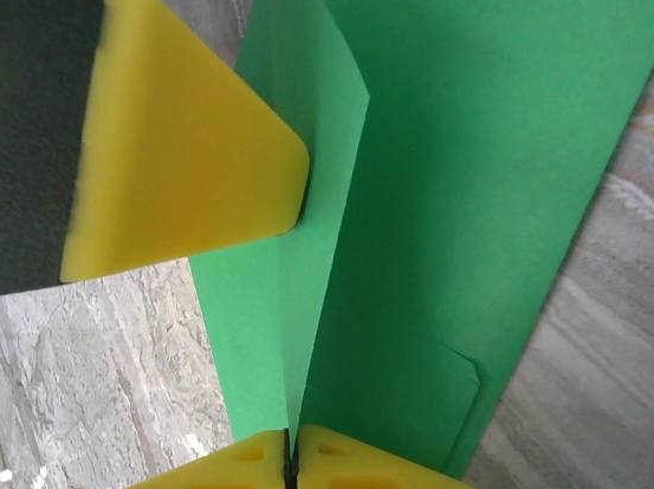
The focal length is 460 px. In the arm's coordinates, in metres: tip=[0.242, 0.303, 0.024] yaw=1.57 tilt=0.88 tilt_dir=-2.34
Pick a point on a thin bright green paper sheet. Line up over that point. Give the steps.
Thin bright green paper sheet: at (504, 92)
Going straight down, the gripper lands at: (322, 440)
Error right in the picture ≈ 0.043 m
Error up in the picture ≈ 0.063 m
Picture right, in the arm's axes = (cos(yaw), sin(yaw)) = (cos(1.57), sin(1.57)) = (0.001, 1.000)
Picture up, in the arm's axes = (-sin(yaw), cos(yaw)) = (-1.000, 0.001)
Move = error right * picture right + error up * picture up = 0.043 * (0.001, 1.000) + 0.063 * (-1.000, 0.001) = (-0.063, 0.043) m
Goal = tip + move = (0.242, 0.303) + (-0.063, 0.043) = (0.179, 0.346) m
Length of the move = sqrt((-0.063)^2 + 0.043^2) = 0.076 m
Already lined up (within 0.02 m)? 0.076 >= 0.02, so no
